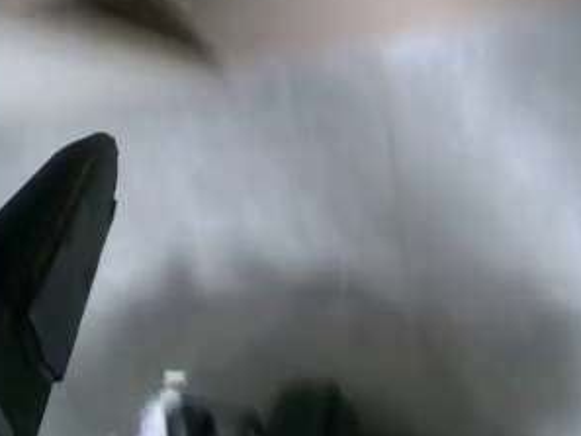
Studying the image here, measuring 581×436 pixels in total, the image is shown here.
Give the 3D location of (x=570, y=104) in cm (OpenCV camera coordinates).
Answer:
(28.4, -11.5, 63.0)

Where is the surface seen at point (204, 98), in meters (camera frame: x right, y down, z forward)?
(-0.098, -0.138, 0.731)

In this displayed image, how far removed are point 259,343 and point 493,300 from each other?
264mm

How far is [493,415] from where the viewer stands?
674 millimetres

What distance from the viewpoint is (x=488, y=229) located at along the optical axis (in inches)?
26.14

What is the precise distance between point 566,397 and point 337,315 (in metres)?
0.247

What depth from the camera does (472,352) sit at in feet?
2.217

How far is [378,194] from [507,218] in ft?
0.448

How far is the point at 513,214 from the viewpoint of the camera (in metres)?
0.656

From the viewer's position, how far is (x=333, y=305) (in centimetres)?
71.4

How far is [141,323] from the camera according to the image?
779 mm

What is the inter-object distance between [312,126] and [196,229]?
0.598 ft

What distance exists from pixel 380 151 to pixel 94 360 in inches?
16.88

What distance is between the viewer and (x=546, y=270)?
2.131 feet

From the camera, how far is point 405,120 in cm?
67.3

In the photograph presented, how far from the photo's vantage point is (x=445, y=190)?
2.202 ft

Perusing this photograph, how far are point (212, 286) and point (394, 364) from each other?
0.223 meters

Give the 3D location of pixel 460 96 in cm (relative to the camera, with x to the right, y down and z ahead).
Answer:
(17.9, -12.7, 65.5)
